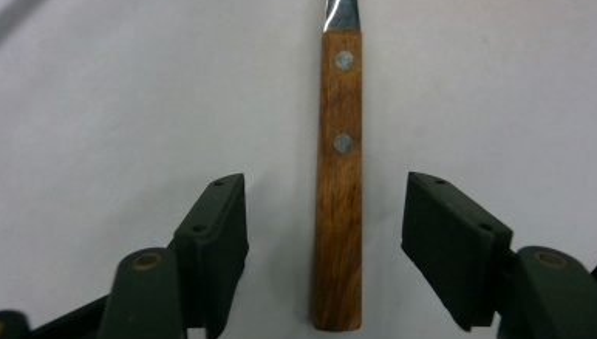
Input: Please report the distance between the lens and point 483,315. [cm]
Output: 6.9
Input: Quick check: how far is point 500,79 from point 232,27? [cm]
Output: 10.2
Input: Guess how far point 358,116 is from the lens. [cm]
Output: 11.1
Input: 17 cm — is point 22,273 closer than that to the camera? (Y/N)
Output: Y.
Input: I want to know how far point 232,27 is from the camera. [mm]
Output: 121
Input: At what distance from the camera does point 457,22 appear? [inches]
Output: 5.0
